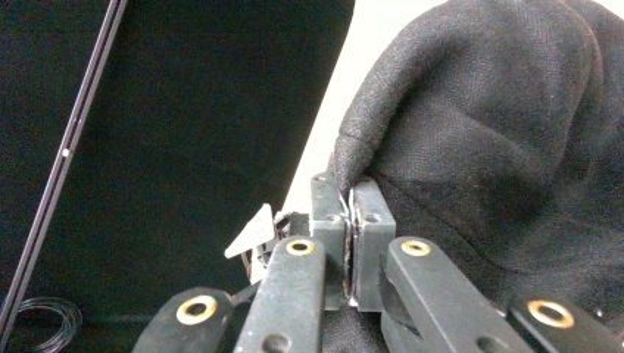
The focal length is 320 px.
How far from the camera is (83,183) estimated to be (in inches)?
40.45

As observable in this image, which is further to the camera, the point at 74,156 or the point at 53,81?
the point at 74,156

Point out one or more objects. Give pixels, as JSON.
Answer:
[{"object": "black cap", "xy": [486, 133]}]

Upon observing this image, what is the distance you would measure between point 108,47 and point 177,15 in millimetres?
232

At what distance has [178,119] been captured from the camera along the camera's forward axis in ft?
3.64

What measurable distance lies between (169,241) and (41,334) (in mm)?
530

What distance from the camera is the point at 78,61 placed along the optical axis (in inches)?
35.81

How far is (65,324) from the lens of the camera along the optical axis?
114.4cm

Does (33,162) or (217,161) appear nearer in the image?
(33,162)

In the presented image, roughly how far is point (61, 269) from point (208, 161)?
24.28 inches

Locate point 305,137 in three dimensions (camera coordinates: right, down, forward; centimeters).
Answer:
(-2.6, -16.6, 137.4)

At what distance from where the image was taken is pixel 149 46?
1.00 meters

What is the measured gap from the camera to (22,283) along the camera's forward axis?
38.40 inches

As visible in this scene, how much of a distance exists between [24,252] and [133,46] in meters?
0.71

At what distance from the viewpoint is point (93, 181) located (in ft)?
3.41

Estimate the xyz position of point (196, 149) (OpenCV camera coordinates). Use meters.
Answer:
(-0.421, -0.099, 1.172)

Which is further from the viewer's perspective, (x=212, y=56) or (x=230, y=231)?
(x=230, y=231)

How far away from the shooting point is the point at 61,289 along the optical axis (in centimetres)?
111.5
